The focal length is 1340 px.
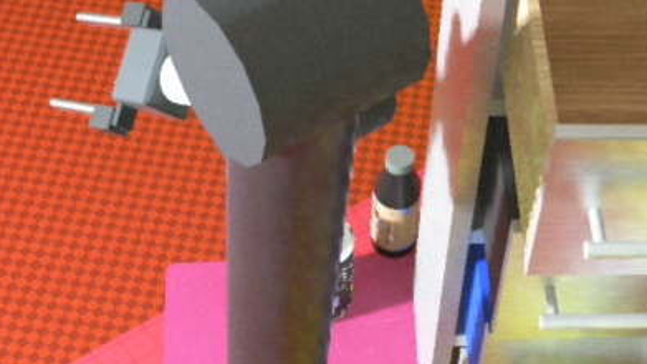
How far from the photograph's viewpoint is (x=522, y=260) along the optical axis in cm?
94.9

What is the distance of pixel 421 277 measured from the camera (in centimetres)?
136.6

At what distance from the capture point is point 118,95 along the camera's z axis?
1.080 meters

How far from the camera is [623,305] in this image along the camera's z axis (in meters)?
0.995

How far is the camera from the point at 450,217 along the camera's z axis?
3.564 ft

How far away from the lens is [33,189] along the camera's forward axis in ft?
8.671

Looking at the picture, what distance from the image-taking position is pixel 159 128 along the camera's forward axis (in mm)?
2748

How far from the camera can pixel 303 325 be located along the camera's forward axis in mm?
948

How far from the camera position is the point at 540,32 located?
33.93 inches
